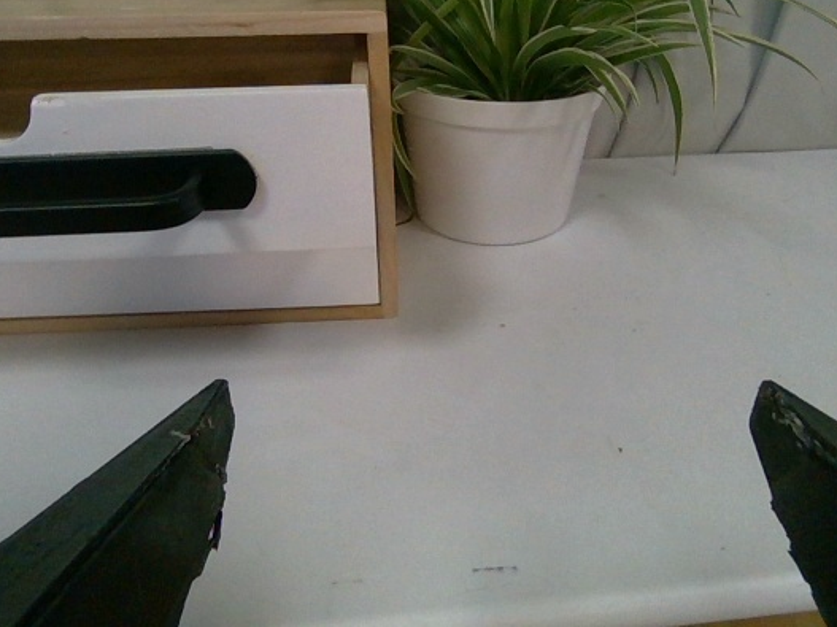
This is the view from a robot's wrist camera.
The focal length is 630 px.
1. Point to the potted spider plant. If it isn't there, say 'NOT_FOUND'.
x=499, y=159
